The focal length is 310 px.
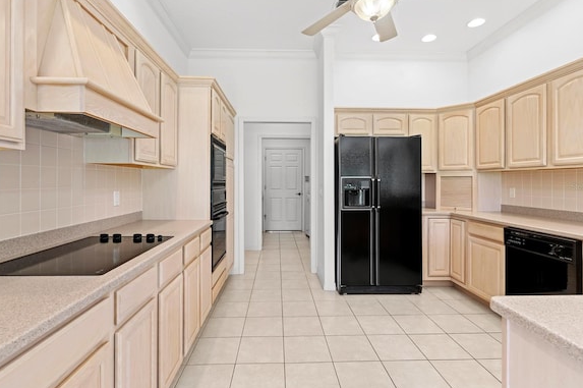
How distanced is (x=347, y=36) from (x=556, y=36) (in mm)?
2033

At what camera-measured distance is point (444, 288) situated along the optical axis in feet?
12.4

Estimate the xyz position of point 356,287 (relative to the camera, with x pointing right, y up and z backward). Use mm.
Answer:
(729, -1051, -3584)

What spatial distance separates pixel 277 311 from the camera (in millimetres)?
3079

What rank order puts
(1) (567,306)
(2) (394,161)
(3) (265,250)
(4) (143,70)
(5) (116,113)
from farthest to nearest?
(3) (265,250)
(2) (394,161)
(4) (143,70)
(5) (116,113)
(1) (567,306)

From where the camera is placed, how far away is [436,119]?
3.98 m

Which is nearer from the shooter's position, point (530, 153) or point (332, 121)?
point (530, 153)

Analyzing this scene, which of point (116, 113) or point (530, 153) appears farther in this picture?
point (530, 153)

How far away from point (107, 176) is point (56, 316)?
165 centimetres

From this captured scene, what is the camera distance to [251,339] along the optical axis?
2521 millimetres

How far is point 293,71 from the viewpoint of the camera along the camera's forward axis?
4279mm

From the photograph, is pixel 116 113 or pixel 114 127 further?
pixel 114 127

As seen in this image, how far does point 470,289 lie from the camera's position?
3.35 meters

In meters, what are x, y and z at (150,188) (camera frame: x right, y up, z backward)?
(-1.30, 0.05, -2.84)

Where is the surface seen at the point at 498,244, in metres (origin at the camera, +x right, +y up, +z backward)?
(1.90, -0.47, -2.96)

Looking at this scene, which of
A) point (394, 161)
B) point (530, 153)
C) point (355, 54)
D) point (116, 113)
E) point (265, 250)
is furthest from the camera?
point (265, 250)

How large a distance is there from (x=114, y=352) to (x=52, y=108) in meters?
0.95

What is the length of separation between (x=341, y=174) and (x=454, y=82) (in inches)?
92.4

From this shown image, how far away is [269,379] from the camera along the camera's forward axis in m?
2.03

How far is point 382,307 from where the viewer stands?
3244mm

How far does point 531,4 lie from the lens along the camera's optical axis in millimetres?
3158

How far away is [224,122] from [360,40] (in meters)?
1.99

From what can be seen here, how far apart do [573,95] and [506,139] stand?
0.76m
